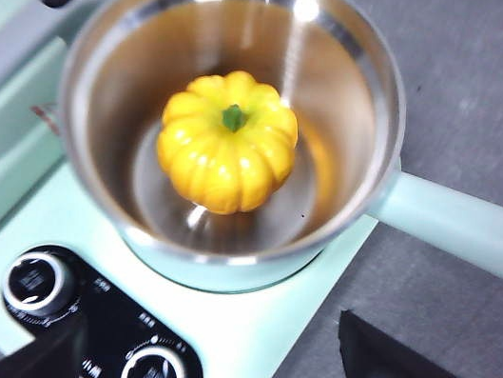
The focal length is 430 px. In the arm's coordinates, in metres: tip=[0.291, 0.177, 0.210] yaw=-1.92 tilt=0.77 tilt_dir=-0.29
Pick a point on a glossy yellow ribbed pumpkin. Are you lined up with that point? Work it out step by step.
Glossy yellow ribbed pumpkin: pixel (227, 139)
Going straight down, the gripper lands at: (223, 365)
Gap right in the image ~ 0.003 m
Gap up in the image ~ 0.109 m
Image right, in the arm's axes = (cos(yaw), sin(yaw)) = (cos(-1.92), sin(-1.92)) = (-0.342, -0.940)
Image up, in the arm's axes = (-sin(yaw), cos(yaw)) = (0.940, -0.342)
Move = gap right * image right + gap up * image up = 0.003 * (-0.342, -0.940) + 0.109 * (0.940, -0.342) = (0.101, -0.040) m
New position = tip + move = (0.291, 0.177) + (0.101, -0.040) = (0.392, 0.137) m
Length of the move = sqrt(0.101**2 + (-0.040)**2) = 0.109 m
Lined up (within 0.02 m)? 0.109 >= 0.02, so no
